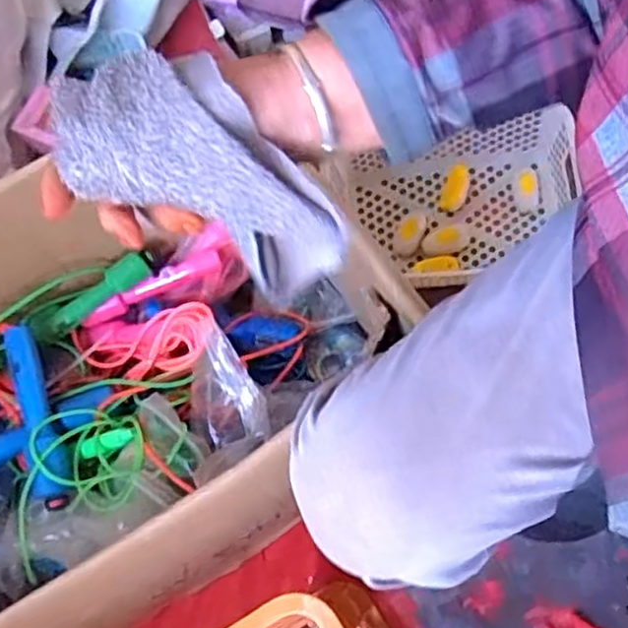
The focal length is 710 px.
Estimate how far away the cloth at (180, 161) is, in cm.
39.2
